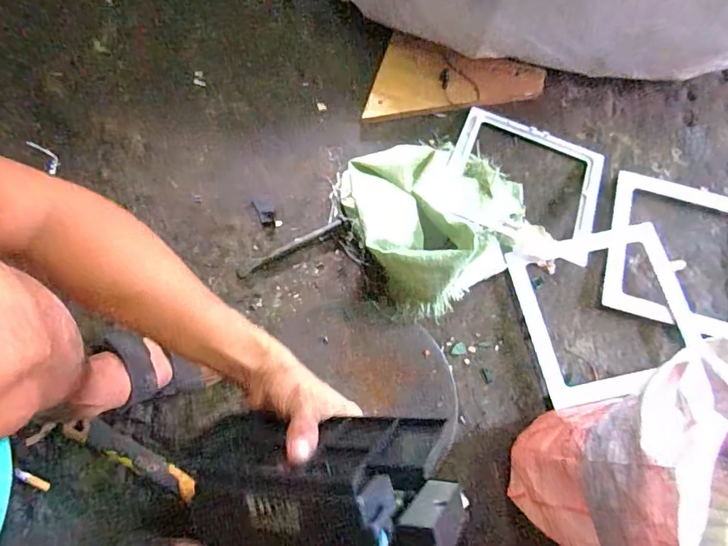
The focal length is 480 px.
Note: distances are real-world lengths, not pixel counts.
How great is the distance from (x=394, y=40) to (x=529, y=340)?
1.666ft

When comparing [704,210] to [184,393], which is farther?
[704,210]

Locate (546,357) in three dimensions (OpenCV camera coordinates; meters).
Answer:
(0.247, 0.115, 0.662)

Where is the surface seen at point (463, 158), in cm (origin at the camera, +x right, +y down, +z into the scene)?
(14.4, -16.7, 70.5)

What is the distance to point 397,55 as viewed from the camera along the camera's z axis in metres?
0.761

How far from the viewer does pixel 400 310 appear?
0.635 metres

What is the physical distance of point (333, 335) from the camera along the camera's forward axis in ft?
2.052

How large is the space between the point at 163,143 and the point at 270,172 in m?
0.178

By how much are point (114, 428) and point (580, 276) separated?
656 mm

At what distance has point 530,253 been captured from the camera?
2.259 ft

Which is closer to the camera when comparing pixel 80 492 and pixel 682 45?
pixel 80 492

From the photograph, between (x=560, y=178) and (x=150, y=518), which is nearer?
(x=150, y=518)

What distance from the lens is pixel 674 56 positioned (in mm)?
719

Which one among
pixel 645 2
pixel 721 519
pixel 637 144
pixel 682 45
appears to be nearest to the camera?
pixel 721 519

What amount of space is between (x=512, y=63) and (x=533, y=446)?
0.571 metres

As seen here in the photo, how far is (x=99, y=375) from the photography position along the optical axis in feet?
1.650

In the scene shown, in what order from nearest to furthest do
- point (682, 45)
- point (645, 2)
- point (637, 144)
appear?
1. point (645, 2)
2. point (682, 45)
3. point (637, 144)

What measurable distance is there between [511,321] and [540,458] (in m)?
0.191

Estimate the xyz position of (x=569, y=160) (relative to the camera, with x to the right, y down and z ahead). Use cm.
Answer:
(31.3, -17.2, 74.5)

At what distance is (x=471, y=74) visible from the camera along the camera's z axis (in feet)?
2.537

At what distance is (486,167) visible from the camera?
70.0 cm

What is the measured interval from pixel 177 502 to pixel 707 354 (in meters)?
0.581

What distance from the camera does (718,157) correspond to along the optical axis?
784mm
